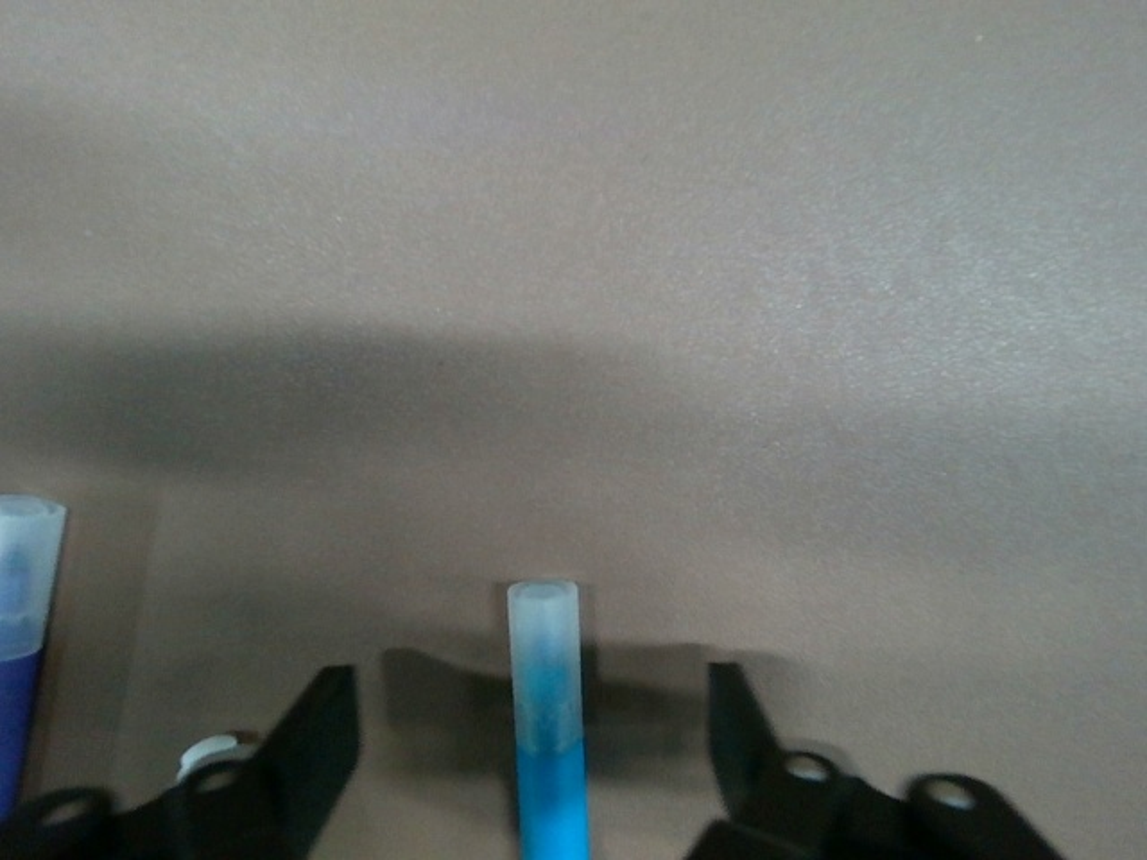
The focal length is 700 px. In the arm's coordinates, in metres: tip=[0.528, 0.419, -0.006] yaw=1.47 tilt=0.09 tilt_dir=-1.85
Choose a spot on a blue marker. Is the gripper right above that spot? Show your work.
Blue marker: at (547, 719)
Going straight down, the gripper lands at: (532, 685)
Offset right in the picture ≈ 0.007 m
Offset up in the picture ≈ 0.003 m
Picture right, in the arm's axes = (cos(yaw), sin(yaw)) = (cos(1.47), sin(1.47)) = (0.101, 0.995)
Picture up, in the arm's axes = (-sin(yaw), cos(yaw)) = (-0.995, 0.101)
Move = offset right × picture right + offset up × picture up = 0.007 × (0.101, 0.995) + 0.003 × (-0.995, 0.101) = (-0.002, 0.007) m
Target = tip + move = (0.528, 0.419) + (-0.002, 0.007) = (0.526, 0.426) m
Length of the move = √((-0.002)² + 0.007²) = 0.007 m
Lined up (within 0.02 m)? 0.007 < 0.02, so yes
